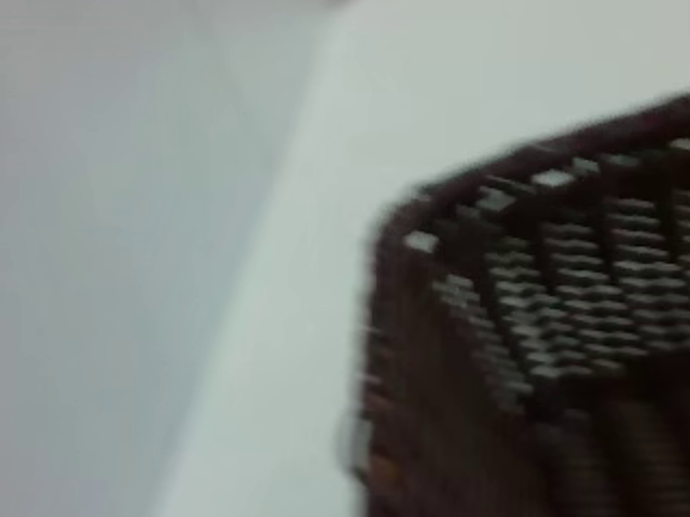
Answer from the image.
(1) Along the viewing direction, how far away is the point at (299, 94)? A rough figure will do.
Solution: I'd estimate 77cm.
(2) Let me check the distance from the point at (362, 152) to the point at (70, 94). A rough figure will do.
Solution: Looks like 18cm.
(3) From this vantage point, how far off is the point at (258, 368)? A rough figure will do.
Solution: The point at (258, 368) sits about 57cm away.
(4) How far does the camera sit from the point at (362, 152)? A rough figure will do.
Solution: It's 67cm away.
